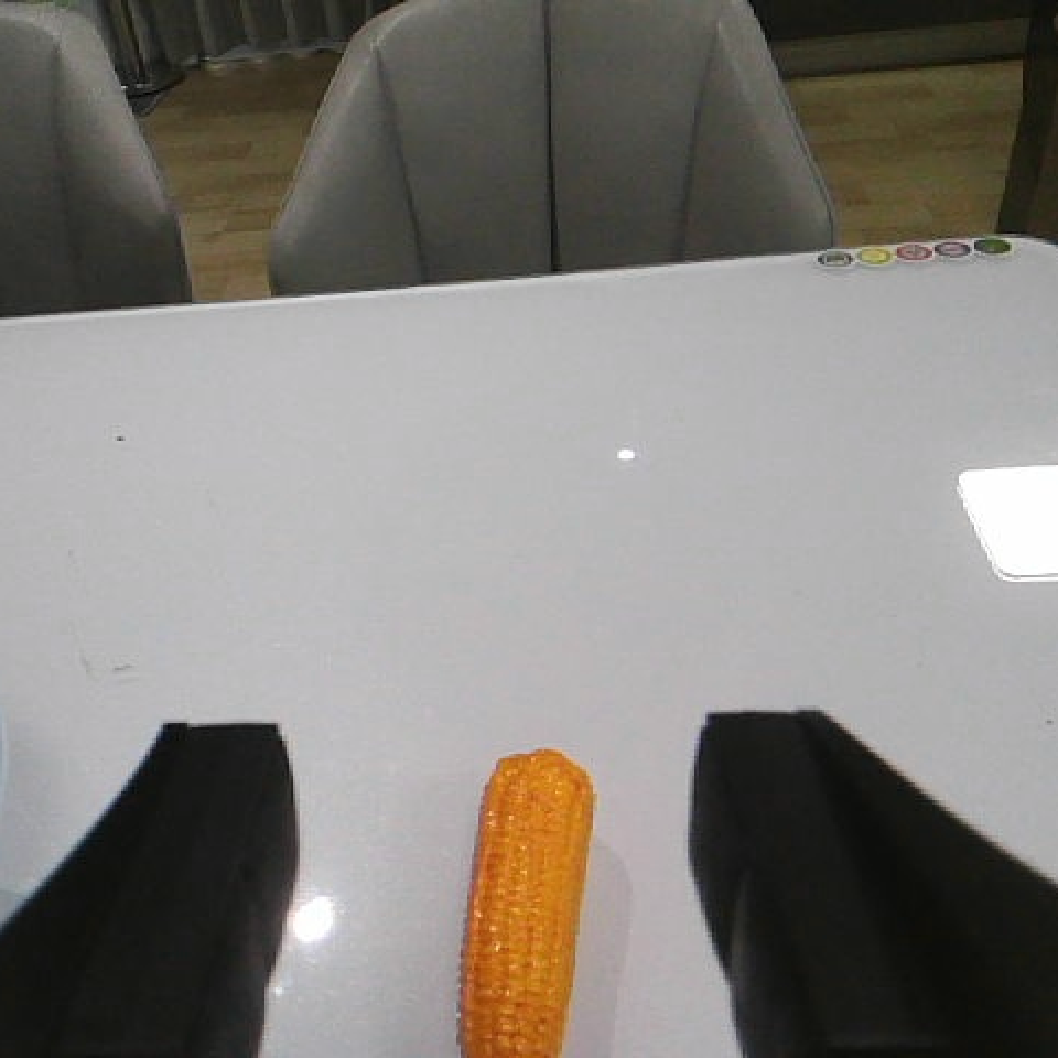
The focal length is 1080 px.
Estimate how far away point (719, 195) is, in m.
0.919
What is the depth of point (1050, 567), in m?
0.558
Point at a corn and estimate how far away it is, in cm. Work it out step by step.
Position in the image: (525, 902)
Endpoints: (470, 898), (580, 912)
Size in the image = √((580 - 470)² + (912 - 898)²) = 111 px
Physical size ≈ 4.1 cm
Distance = focal length × physical size / size in the image = 1080 × 4.1 / 111 = 39.9 cm
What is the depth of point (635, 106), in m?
0.940
